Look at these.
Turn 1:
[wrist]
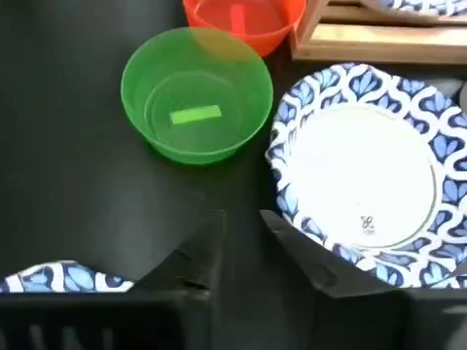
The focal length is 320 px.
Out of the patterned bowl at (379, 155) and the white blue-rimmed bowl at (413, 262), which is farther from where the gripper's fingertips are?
The patterned bowl
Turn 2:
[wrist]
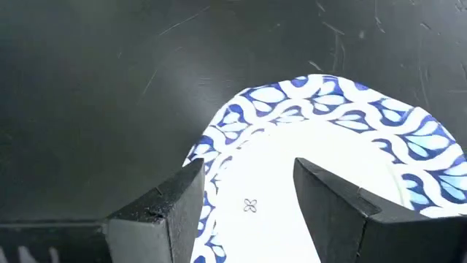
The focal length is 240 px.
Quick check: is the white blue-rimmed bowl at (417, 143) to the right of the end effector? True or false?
True
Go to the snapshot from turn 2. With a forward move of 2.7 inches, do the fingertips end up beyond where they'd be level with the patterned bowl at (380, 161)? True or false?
True
